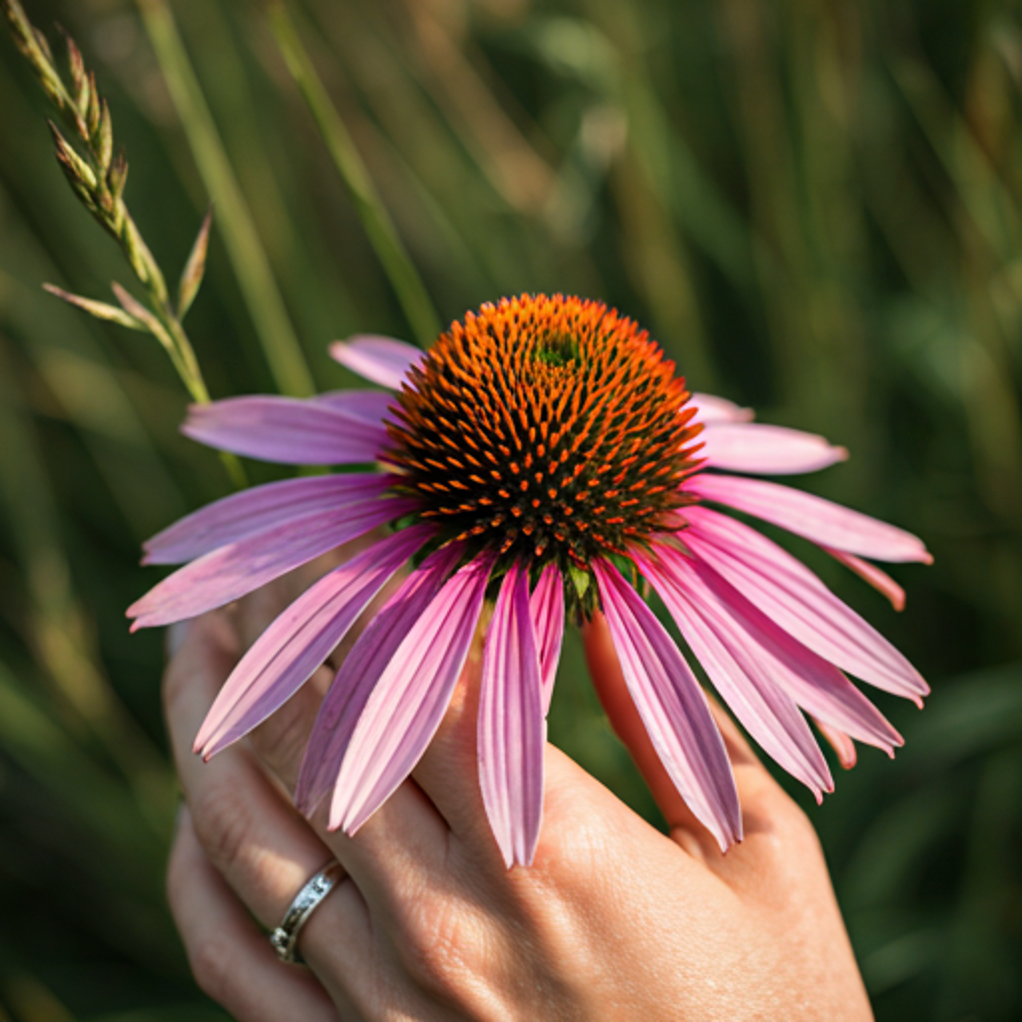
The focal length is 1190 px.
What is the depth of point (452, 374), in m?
0.19
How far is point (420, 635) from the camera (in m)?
0.17
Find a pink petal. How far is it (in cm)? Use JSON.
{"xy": [511, 725], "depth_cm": 15.9}
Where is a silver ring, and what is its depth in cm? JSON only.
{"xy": [304, 911], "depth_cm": 18.3}
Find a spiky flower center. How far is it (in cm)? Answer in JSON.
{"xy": [543, 432], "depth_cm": 18.2}
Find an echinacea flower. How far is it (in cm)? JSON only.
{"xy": [549, 541], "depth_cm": 17.8}
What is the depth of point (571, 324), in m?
0.20
